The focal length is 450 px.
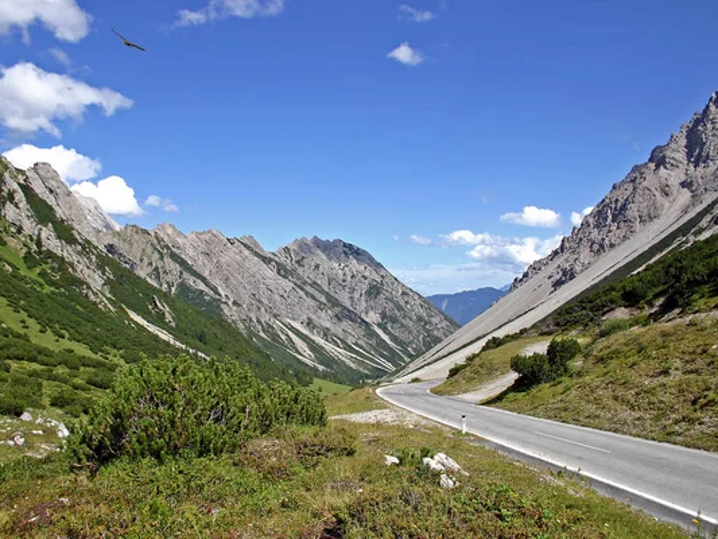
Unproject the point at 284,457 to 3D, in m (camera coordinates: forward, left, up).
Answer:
(11.17, 1.85, -4.65)

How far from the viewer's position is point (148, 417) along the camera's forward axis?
10.9m

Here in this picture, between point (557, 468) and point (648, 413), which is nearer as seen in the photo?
point (557, 468)

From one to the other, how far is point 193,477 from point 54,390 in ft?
68.8

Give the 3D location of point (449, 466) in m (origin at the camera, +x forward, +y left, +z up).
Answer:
(10.75, -2.10, -4.63)

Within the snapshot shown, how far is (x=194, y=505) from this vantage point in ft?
26.9

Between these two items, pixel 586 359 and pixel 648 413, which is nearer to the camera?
pixel 648 413

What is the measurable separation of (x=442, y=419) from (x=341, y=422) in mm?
7486

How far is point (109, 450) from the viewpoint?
1087 cm

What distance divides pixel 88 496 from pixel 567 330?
61745mm

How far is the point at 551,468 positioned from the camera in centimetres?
1406

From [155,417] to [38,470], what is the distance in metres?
3.21

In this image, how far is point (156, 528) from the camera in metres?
7.29

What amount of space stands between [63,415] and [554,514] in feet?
76.5

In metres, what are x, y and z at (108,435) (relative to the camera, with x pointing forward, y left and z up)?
(10.93, 6.17, -4.09)

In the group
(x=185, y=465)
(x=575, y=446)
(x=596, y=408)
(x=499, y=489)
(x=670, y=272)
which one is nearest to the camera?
(x=499, y=489)

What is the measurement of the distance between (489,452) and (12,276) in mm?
66097

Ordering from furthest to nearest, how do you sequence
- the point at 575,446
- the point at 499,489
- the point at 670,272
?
the point at 670,272 → the point at 575,446 → the point at 499,489

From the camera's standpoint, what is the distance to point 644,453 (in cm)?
1578

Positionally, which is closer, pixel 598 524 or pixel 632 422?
pixel 598 524

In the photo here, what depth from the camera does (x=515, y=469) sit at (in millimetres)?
12837

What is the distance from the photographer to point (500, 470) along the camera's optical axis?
12.5 m

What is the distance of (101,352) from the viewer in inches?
1827
